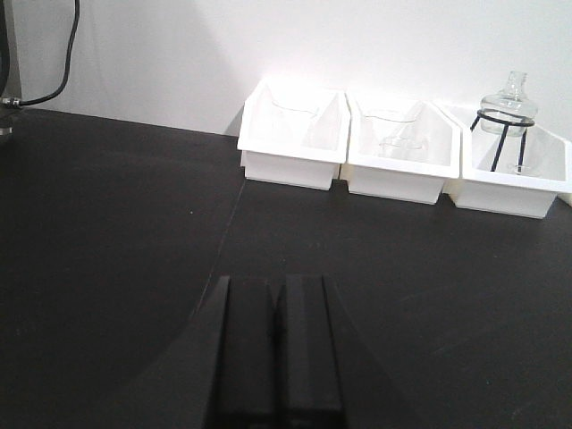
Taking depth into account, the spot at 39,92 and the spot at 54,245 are 51.9 centimeters apart.
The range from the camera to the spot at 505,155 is 68.3 centimeters.
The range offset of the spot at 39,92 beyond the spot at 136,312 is 47.6 centimeters.
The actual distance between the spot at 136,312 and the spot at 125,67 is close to 58.0 centimeters.
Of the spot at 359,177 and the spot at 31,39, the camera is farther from the spot at 31,39.
